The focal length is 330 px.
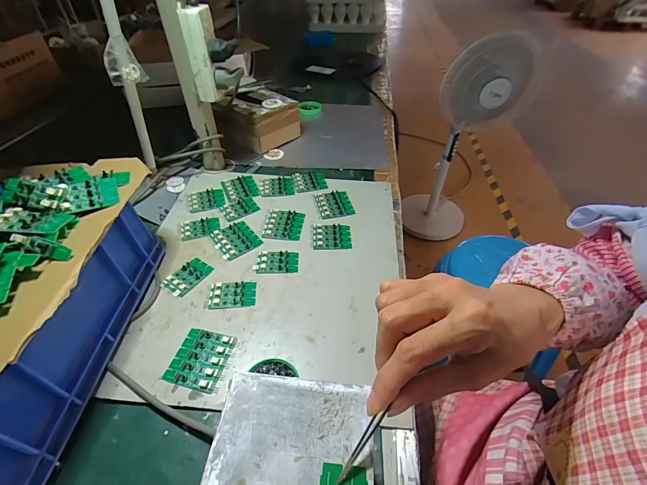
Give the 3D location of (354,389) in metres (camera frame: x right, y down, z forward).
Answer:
(0.021, 0.103, 0.235)

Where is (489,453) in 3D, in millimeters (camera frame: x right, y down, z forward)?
(199, 254, 401)

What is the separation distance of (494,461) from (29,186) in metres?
0.611

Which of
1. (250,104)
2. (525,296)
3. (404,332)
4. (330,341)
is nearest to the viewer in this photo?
(404,332)

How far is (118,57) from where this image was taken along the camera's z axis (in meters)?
0.460

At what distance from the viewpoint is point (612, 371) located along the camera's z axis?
0.735 feet

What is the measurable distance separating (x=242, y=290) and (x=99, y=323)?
17.2cm

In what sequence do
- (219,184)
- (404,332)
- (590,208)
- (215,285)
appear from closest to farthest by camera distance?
(404,332)
(590,208)
(215,285)
(219,184)

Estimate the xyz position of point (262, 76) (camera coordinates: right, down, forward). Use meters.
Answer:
(-0.207, -0.565, 1.138)

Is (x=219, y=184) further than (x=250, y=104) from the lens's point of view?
No

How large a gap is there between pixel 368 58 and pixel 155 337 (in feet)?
4.244

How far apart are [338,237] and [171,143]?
0.730 m

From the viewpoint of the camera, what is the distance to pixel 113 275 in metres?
0.420

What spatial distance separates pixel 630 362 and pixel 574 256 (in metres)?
0.094

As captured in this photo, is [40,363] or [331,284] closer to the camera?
[40,363]

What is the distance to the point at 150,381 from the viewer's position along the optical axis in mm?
382

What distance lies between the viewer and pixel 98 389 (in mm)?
376

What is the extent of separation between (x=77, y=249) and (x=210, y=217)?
0.261 metres

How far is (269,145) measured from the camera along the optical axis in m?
0.746

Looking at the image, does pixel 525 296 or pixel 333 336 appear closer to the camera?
pixel 525 296

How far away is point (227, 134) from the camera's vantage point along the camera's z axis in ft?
2.541

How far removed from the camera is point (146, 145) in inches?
22.68

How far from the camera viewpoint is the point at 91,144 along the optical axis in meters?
1.157
